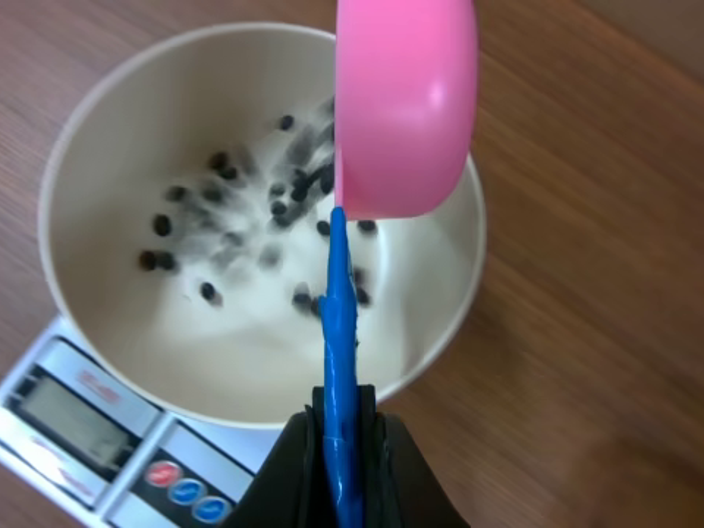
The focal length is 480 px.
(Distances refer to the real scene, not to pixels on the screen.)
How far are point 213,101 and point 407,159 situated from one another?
14.7 cm

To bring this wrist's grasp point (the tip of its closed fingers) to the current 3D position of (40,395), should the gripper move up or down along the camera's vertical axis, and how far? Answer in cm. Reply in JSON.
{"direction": "down", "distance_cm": 2.9}

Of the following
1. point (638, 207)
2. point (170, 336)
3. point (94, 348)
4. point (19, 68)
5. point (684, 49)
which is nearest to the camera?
point (94, 348)

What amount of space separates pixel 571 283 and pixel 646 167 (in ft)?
0.373

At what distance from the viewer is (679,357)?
30.1cm

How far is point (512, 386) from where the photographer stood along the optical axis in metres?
0.280

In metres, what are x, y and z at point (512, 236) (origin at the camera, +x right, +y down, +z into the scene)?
(0.104, -0.018, 0.309)

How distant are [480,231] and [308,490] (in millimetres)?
144

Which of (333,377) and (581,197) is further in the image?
(581,197)

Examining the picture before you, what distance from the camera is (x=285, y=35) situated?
0.207 meters

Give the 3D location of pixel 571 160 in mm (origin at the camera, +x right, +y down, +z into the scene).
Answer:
(154, -73, 333)

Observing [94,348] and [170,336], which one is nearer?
[94,348]

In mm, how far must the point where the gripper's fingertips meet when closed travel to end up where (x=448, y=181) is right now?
65

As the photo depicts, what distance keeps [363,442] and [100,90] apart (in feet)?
0.573

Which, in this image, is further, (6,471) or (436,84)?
(6,471)

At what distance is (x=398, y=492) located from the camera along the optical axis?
6.4 cm

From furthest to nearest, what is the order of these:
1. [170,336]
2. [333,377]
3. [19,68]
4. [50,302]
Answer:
[19,68] → [50,302] → [170,336] → [333,377]

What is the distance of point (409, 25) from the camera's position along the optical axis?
0.101 metres

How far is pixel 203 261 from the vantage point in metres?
0.237

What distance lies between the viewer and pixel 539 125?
33.8 cm

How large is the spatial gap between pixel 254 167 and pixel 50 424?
6.28 inches

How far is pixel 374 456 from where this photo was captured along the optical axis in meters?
0.080

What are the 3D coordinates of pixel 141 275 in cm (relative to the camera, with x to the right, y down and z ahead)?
(-9.9, 0.5, 22.2)

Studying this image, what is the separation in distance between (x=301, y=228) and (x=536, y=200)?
0.169m

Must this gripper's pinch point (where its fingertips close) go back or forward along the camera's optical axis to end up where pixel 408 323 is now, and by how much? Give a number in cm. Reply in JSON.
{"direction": "forward", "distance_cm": 11.6}

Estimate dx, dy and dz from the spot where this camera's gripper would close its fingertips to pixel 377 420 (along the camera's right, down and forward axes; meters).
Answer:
(0.006, -0.006, -0.008)

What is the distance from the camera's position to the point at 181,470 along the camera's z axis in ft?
0.737
